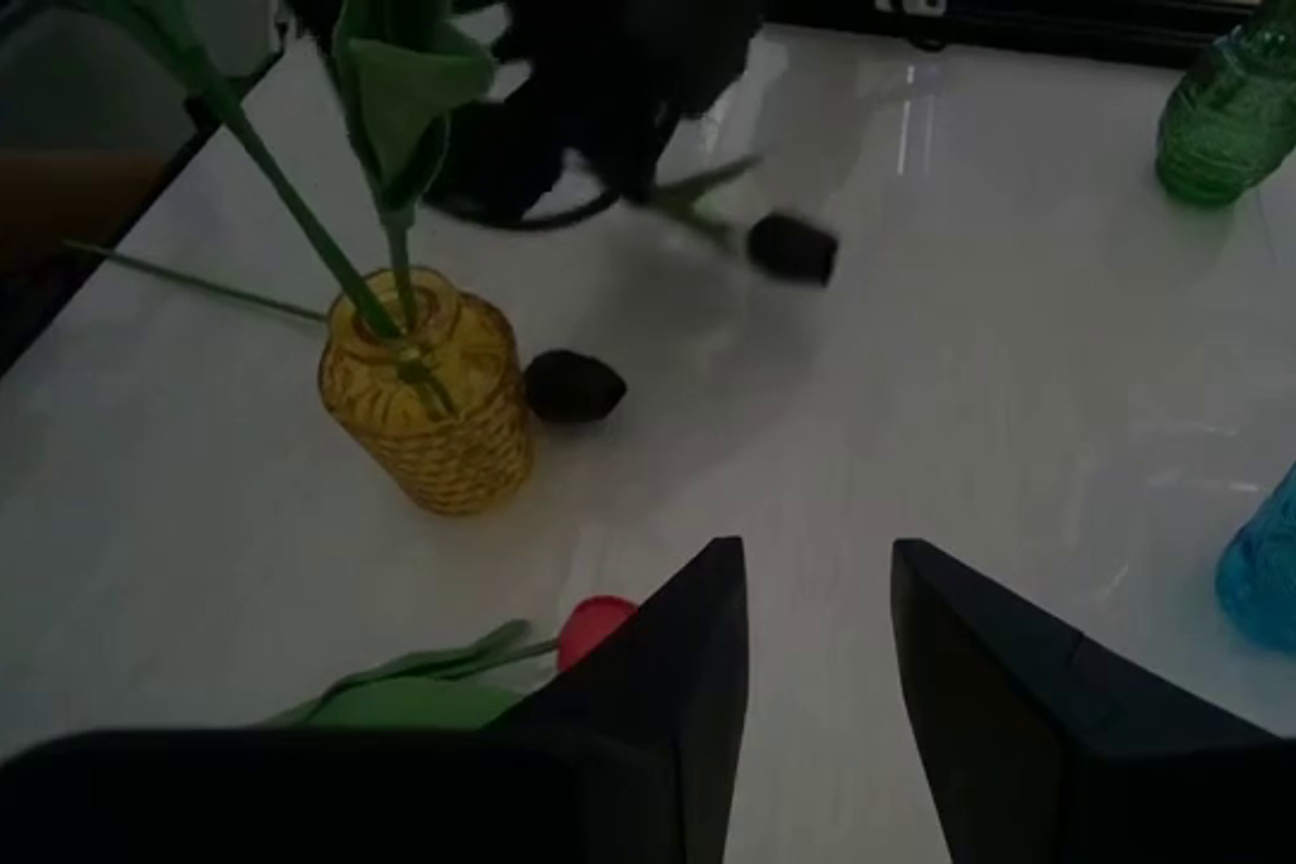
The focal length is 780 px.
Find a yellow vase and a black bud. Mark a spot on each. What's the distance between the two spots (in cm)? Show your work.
Yellow vase: pixel (421, 392), depth: about 27.2 cm
Black bud: pixel (577, 387), depth: about 33.7 cm
Gap in the image plane: about 4.1 cm
Depth gap = 33.7 - 27.2 = 6.5 cm
Total distance = sqrt(gap in the image plane^2 + depth gap^2) = sqrt(4.1^2 + 6.5^2) = 7.7 cm
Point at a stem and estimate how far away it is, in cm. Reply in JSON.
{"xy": [111, 255], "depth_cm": 41.3}
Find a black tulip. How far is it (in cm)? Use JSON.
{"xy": [795, 248], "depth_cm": 38.3}
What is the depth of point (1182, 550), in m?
0.34
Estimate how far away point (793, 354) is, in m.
0.40
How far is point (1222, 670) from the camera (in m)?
0.31
